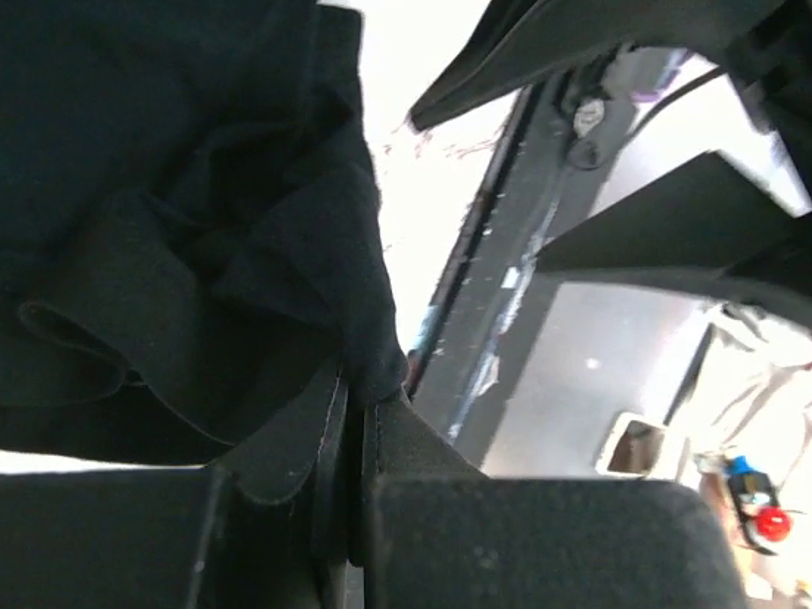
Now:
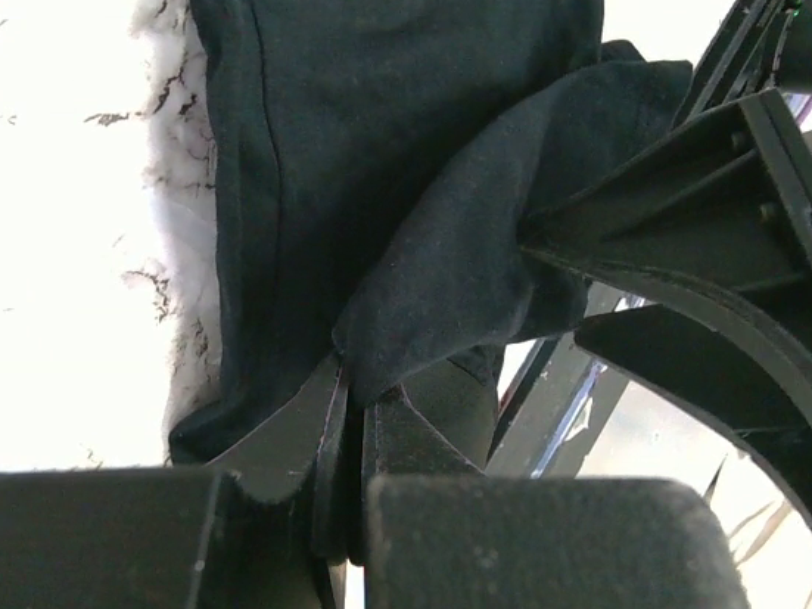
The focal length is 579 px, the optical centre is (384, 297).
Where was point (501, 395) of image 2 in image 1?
hidden
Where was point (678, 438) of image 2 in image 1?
[621, 357]
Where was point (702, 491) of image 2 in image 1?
[670, 390]
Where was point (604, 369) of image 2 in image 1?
[505, 330]
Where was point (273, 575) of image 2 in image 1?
on the gripper
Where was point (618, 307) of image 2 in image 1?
[506, 276]
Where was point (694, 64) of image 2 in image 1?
hidden
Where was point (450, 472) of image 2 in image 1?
on the gripper
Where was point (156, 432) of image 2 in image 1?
hidden
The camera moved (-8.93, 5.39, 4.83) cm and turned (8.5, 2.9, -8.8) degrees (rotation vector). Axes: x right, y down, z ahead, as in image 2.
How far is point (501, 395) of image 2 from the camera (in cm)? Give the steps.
In image 1: hidden, so can't triangulate
Depth by eye ≈ 34.2 cm
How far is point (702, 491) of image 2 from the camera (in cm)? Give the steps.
In image 1: (670, 390)
Lens distortion: small
With the camera's turn undone = (670, 390) rotated by (-8.5, -2.9, 8.8) degrees = (621, 519)
Disparity in x = 621 - 702 = -81 px
Pixels from centre = 621 - 384 = 237 px
Depth = (focal length × move right - pixels from centre × move ahead) / disparity = (579 × (-8.93) - 237 × 4.83) / (-81) = (-5170.47 - 1144.71) / (-81) = -6315.18 / (-81) = 78.0 cm
